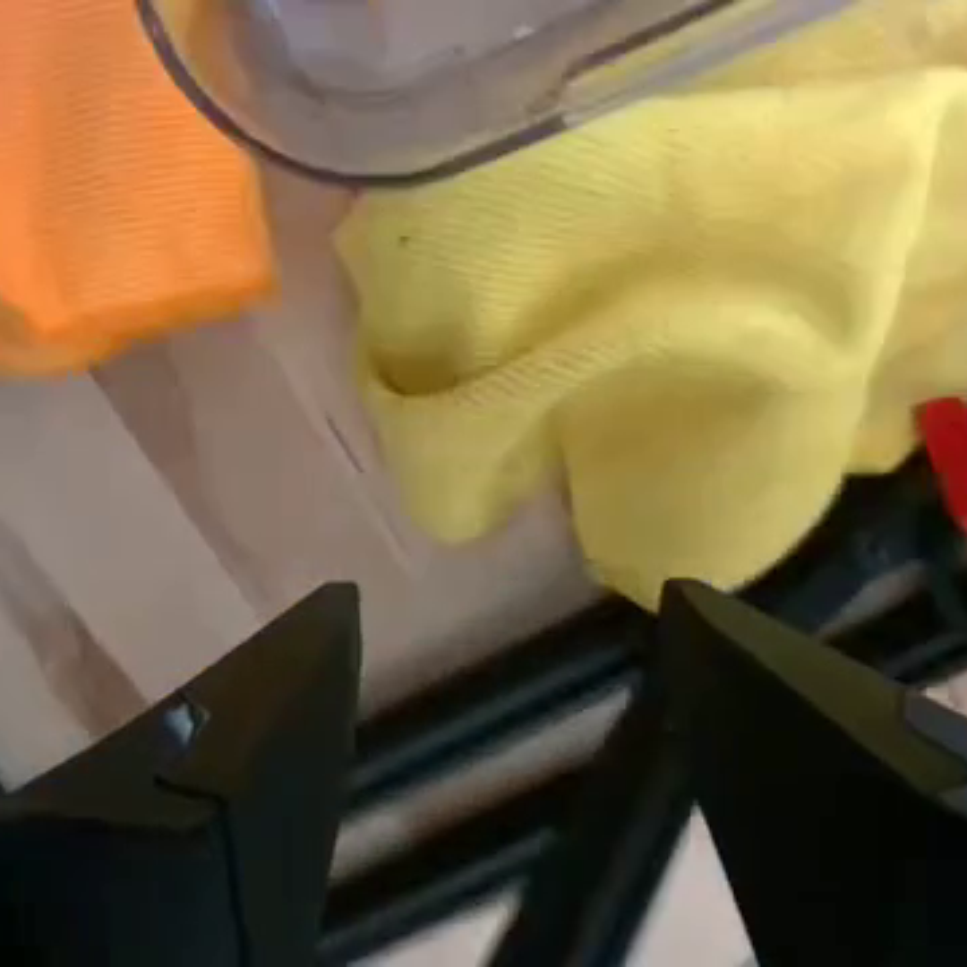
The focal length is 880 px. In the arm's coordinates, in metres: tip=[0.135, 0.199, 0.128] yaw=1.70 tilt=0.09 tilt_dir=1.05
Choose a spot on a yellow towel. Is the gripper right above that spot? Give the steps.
Yellow towel: pixel (750, 320)
Spot straight below the gripper: (471, 399)
Gap right in the picture ≈ 0.057 m
Gap up in the picture ≈ 0.018 m
Picture right, in the arm's axes = (cos(yaw), sin(yaw)) = (cos(1.70), sin(1.70)) = (-0.129, 0.992)
Picture up, in the arm's axes = (-sin(yaw), cos(yaw)) = (-0.992, -0.129)
Move = gap right * picture right + gap up * picture up = 0.057 * (-0.129, 0.992) + 0.018 * (-0.992, -0.129) = (-0.025, 0.054) m
Goal = tip + move = (0.135, 0.199) + (-0.025, 0.054) = (0.110, 0.253) m
Distance to move = sqrt((-0.025)^2 + 0.054^2) = 0.060 m
Lined up (within 0.02 m)? 0.060 >= 0.02, so no
